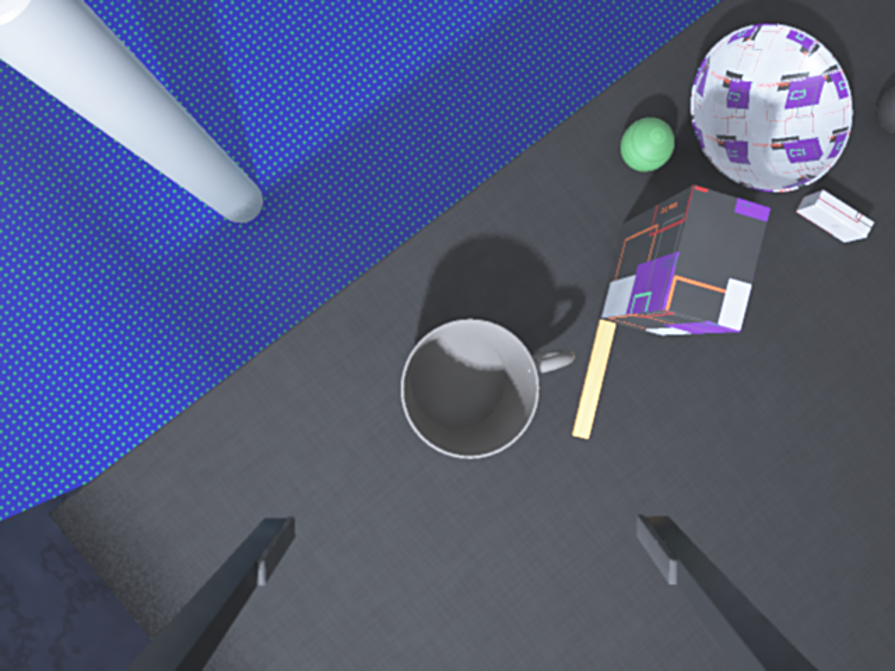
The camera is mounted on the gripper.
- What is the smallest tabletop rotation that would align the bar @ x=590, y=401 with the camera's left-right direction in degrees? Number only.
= 76
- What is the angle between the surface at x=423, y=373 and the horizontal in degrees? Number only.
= 0
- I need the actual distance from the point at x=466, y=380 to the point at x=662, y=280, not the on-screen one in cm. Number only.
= 17.9
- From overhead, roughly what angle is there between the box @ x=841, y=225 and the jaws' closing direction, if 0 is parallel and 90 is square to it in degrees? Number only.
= 31
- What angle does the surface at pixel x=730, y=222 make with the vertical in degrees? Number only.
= 90
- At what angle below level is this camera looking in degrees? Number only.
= 85
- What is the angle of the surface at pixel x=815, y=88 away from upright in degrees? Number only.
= 48
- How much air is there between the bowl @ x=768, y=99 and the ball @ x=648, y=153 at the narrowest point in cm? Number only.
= 1.7
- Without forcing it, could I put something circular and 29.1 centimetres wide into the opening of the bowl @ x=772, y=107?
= Nope
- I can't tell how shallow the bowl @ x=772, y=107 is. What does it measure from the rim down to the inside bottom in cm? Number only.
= 3.6
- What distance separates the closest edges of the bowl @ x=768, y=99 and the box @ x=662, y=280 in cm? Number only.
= 5.1
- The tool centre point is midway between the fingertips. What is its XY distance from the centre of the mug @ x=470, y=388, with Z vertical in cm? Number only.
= 3.6
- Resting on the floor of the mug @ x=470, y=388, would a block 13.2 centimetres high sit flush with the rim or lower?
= Nope
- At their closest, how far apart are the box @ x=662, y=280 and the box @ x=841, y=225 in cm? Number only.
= 11.3
